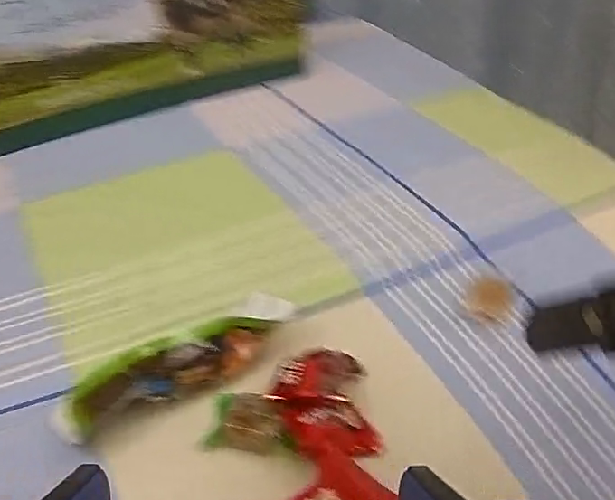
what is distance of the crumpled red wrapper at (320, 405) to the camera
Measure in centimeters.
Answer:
26
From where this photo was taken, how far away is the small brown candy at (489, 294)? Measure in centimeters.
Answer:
33
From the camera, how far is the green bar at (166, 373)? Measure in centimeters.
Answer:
27
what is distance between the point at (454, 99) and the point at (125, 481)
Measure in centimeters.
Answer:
41
